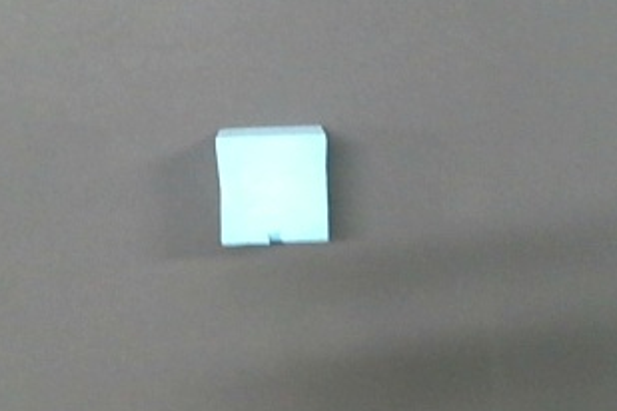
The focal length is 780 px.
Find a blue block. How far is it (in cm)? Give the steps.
Pixel: (272, 168)
Edges: (270, 128), (275, 242)
Span in the image = √((275 − 270)² + (242 − 128)²) = 114 px
Physical span ≈ 6.4 cm
Distance = focal length × physical span ÷ span in the image = 780 × 6.4 ÷ 114 = 43.8 cm
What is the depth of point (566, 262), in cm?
50.2
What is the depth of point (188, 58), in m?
0.466
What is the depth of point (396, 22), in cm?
46.2
